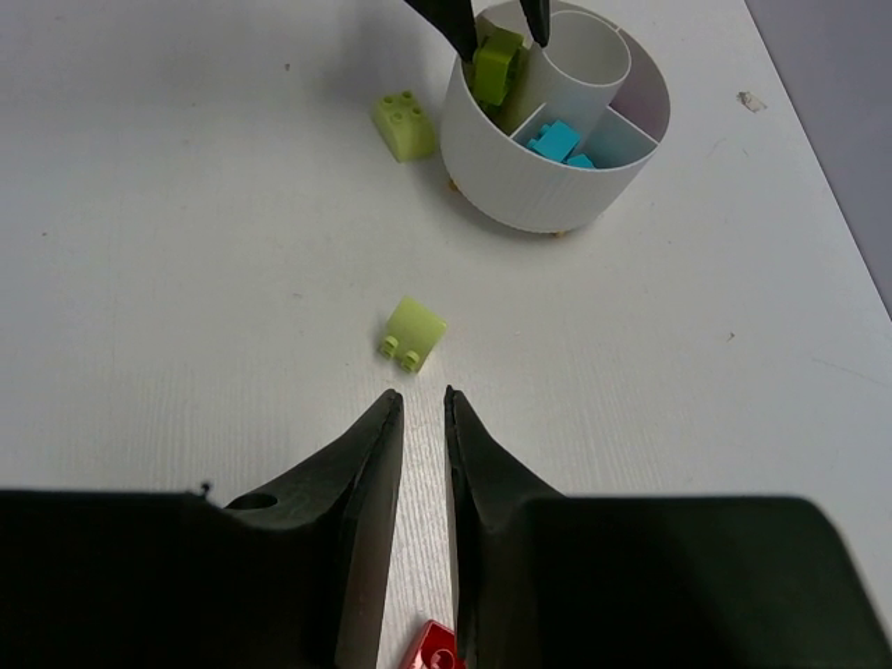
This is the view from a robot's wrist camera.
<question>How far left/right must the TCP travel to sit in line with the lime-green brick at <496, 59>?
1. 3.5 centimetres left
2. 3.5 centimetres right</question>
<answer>2</answer>
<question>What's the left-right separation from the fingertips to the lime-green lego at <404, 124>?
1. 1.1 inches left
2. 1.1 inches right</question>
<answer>1</answer>
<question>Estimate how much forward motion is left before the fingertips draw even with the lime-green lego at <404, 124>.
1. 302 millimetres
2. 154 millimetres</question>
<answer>1</answer>
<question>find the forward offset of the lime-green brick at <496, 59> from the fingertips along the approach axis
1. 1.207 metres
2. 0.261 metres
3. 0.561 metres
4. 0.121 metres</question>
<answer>2</answer>
